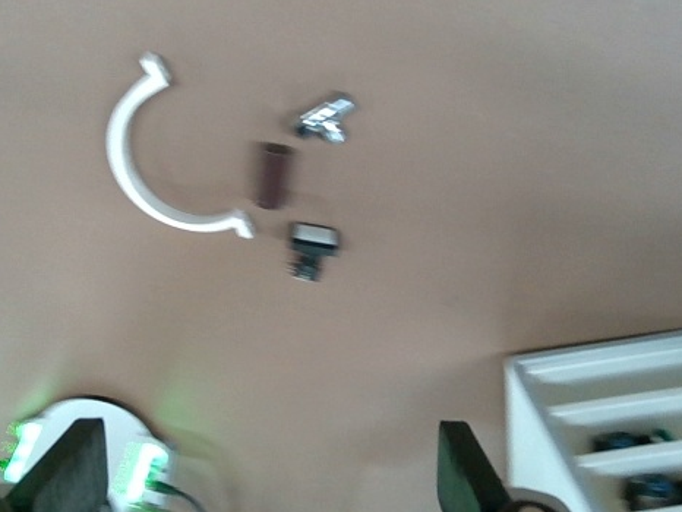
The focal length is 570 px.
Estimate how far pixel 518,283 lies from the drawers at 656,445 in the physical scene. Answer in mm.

205

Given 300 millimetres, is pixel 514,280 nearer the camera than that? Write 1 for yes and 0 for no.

0

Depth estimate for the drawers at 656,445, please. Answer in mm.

581

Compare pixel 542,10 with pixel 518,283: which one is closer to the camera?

pixel 542,10

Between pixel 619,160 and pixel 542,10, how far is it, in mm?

176

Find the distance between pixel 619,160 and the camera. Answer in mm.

587

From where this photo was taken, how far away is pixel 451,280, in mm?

647

